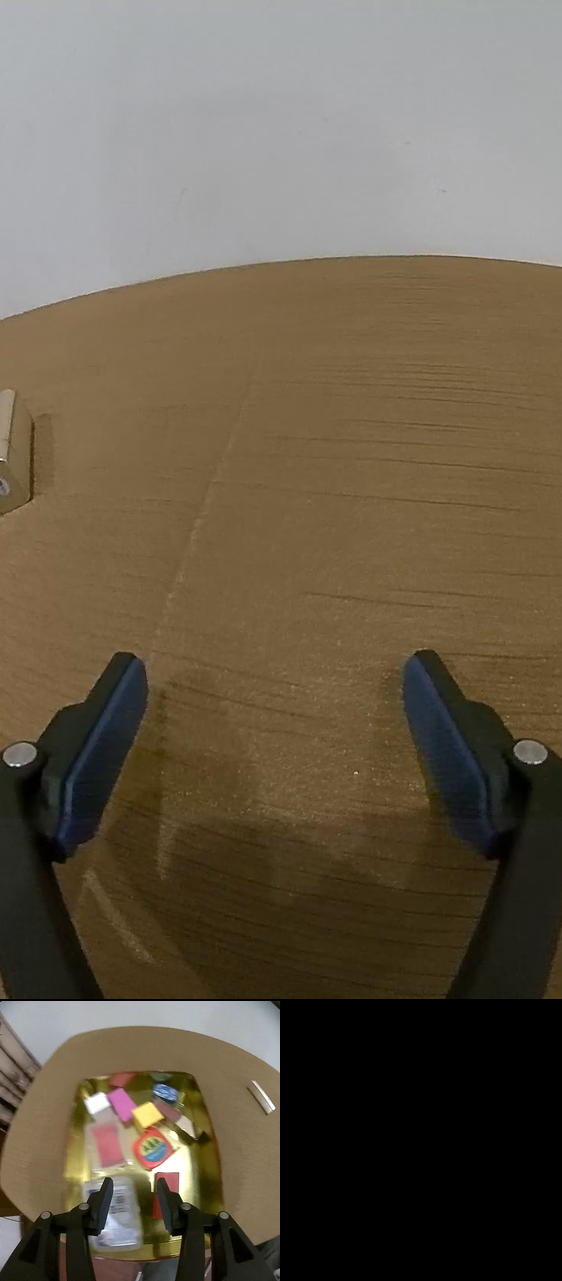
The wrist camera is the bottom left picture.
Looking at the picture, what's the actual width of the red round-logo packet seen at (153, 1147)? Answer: About 45mm
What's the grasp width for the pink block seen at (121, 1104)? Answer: About 30mm
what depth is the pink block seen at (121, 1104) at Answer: About 180mm
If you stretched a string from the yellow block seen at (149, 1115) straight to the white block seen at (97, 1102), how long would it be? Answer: About 74mm
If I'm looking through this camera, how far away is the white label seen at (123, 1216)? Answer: About 121mm
